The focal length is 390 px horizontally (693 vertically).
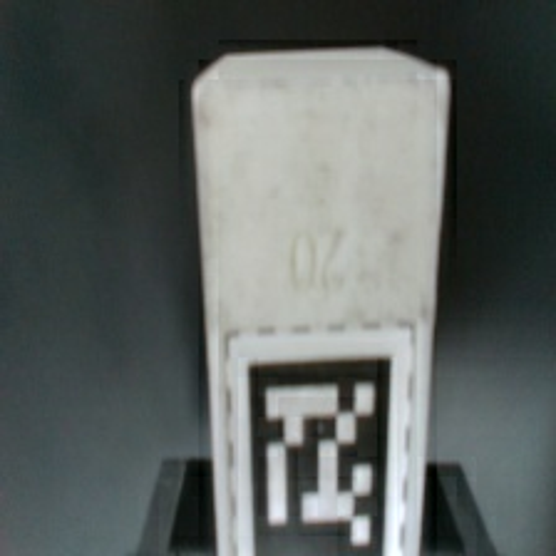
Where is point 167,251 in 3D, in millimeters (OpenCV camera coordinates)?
(-24, -3, 83)

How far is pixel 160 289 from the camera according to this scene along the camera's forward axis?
85mm

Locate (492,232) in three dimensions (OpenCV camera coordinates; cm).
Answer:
(4.4, -0.5, 8.2)

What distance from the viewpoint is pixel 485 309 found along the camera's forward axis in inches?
3.38

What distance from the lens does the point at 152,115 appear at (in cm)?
7.7

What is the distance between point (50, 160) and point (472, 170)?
0.279 ft

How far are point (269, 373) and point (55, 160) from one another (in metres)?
0.05

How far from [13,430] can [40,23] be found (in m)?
0.05

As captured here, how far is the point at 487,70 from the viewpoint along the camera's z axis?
7.5 cm

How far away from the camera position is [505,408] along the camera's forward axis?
91 mm

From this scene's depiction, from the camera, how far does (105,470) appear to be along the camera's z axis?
0.09 meters

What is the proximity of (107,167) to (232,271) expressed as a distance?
0.130 feet

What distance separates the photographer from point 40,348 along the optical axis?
87 millimetres

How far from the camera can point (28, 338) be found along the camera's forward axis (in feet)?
0.28

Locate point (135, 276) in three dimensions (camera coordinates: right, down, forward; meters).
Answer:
(-0.031, 0.000, 0.084)

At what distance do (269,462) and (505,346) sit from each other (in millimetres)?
59

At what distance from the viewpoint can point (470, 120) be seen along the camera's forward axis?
0.254 feet
